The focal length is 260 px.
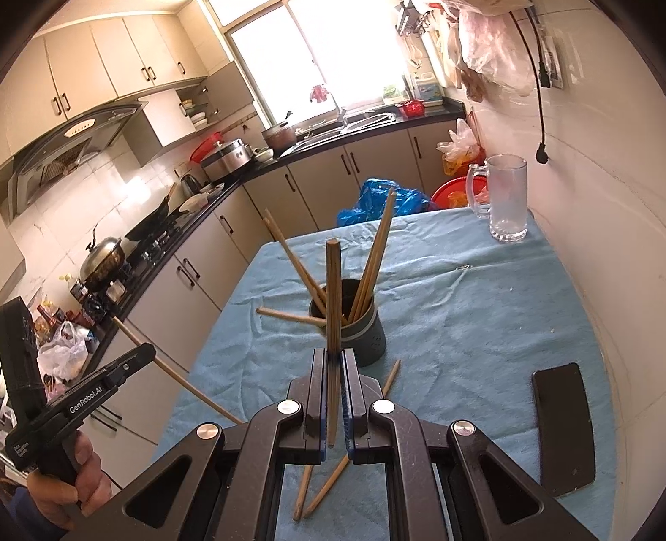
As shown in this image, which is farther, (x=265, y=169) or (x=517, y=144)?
(x=265, y=169)

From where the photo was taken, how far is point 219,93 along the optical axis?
5.244 feet

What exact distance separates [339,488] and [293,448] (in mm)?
250

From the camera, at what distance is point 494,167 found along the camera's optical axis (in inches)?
13.76

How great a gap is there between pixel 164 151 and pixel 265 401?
1.842 metres

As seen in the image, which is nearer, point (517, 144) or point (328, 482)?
point (328, 482)

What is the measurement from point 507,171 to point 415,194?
41.9 cm

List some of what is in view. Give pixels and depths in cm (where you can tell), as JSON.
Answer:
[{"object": "dark grey utensil holder", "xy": [360, 330], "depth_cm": 29.1}, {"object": "black phone", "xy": [564, 427]}, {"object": "glass mug", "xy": [505, 199]}, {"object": "blue-clothed table", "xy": [482, 317], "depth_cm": 32.4}]

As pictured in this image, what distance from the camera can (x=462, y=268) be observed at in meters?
0.403

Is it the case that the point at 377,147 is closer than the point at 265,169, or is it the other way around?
the point at 377,147

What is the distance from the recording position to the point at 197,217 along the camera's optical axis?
4.033 feet

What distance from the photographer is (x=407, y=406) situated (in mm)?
273

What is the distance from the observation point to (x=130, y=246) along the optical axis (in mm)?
1212

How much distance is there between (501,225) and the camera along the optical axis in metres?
0.408

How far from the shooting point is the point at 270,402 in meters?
0.341

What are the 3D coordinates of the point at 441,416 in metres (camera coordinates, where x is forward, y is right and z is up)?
(0.247, 0.127, -0.167)

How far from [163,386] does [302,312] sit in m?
0.877

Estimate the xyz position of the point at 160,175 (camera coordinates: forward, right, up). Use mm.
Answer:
(1510, -1257, 726)
